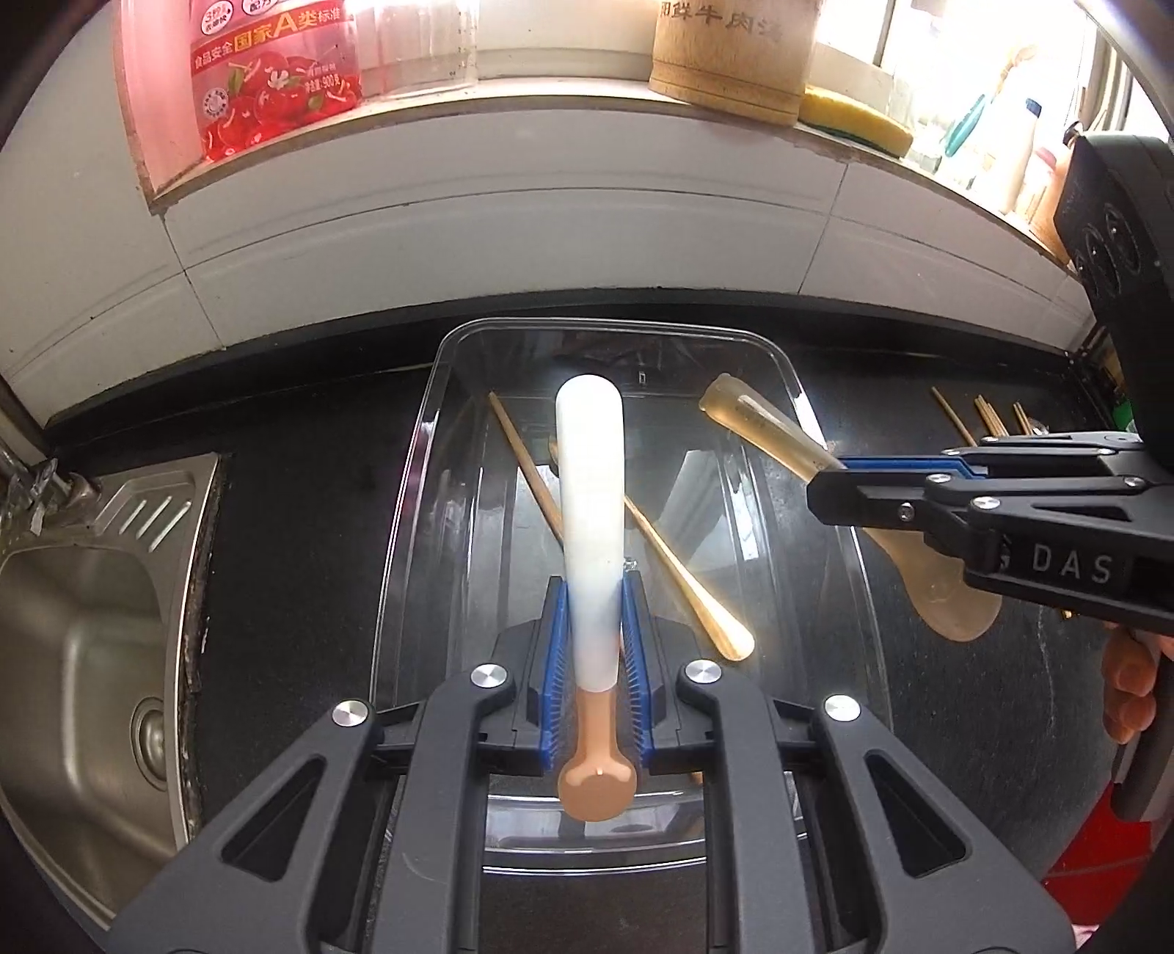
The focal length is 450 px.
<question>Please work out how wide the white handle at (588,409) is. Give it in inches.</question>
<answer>0.6 in, roughly.</answer>
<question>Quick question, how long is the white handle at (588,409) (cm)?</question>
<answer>It's 9.1 cm long.</answer>
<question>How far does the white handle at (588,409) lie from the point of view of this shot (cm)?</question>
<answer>The white handle at (588,409) sits about 12.3 cm away.</answer>
